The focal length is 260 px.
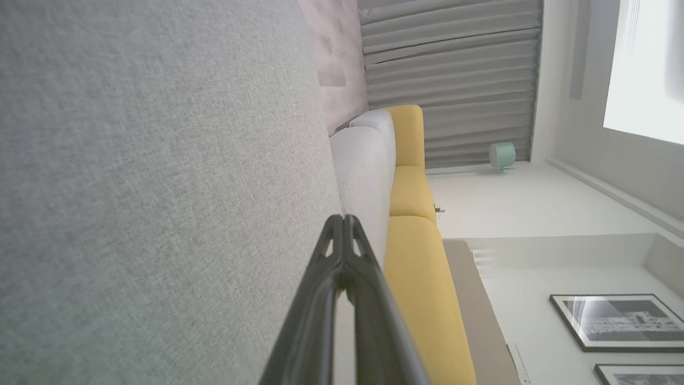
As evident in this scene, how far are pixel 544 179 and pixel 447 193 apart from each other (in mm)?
1063

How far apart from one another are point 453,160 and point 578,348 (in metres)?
2.687

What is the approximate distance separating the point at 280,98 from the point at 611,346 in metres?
1.930

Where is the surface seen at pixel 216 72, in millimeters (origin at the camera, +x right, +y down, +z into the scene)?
(-80, -84, 165)

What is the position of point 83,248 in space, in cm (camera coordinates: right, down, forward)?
(-9.6, 1.6, 9.3)

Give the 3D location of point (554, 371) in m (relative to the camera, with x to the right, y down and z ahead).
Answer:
(1.041, 0.820, 1.214)

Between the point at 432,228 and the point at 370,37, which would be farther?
the point at 370,37

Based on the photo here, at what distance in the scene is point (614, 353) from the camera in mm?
1233

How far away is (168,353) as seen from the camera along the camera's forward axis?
12.3 centimetres

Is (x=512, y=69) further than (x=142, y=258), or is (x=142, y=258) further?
(x=512, y=69)

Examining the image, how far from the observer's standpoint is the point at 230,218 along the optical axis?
0.167 metres

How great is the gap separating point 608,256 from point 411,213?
4.752ft

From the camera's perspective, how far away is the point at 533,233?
1846mm

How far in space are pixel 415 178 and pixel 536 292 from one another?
48.99 inches

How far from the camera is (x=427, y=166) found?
12.108 ft

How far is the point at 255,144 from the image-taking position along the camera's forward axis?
199mm

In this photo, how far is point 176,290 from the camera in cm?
12.8

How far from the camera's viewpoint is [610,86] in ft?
7.339

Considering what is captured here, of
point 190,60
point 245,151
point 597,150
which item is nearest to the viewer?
point 190,60

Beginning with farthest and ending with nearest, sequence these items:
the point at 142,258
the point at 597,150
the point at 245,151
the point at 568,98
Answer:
the point at 568,98
the point at 597,150
the point at 245,151
the point at 142,258

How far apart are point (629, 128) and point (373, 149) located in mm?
2569

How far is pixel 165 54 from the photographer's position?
0.130 metres
